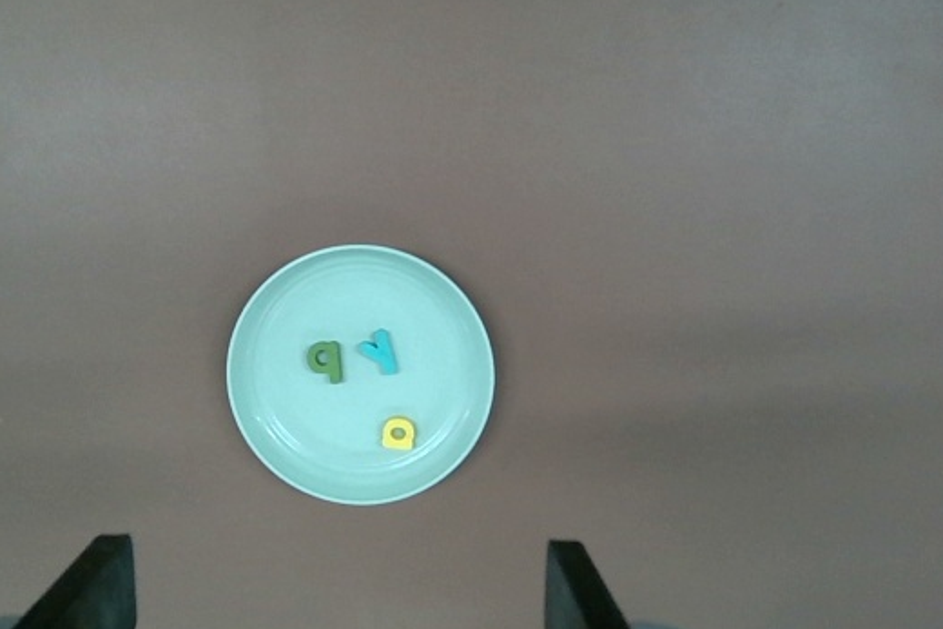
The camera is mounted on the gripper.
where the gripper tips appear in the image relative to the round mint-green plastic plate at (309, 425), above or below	below
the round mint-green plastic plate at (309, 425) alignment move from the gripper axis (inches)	left 2.0; down 3.2
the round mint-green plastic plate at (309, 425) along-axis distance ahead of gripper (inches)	14.9
